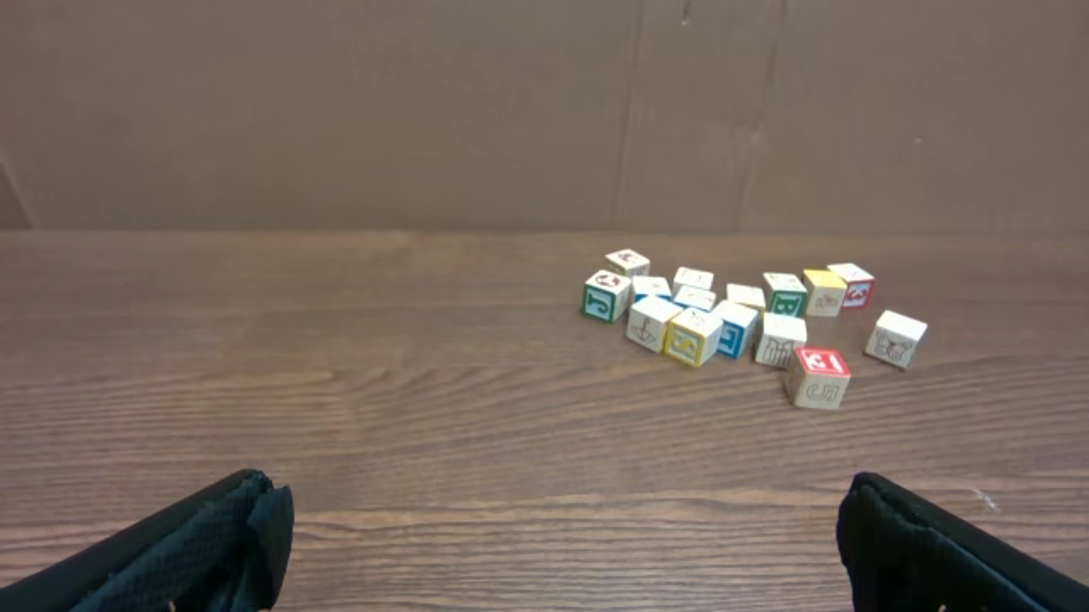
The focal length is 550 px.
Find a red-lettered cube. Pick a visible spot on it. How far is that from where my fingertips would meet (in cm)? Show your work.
Where the fingertips would meet: pixel (540, 502), depth ≈ 9.5 cm
Red-lettered cube: pixel (819, 374), depth ≈ 36.3 cm
Forward = object depth - fingertip depth = 36.3 - 9.5 = 26.8 cm
Right of the fingertips ≈ 18.1 cm
Down from the fingertips ≈ 1.1 cm
Distance = √(forward² + right² + down²) = √(26.8² + 18.1² + 1.1²) = 32.4 cm
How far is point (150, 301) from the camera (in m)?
0.451
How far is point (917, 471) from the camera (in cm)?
33.1
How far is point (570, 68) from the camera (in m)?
0.540
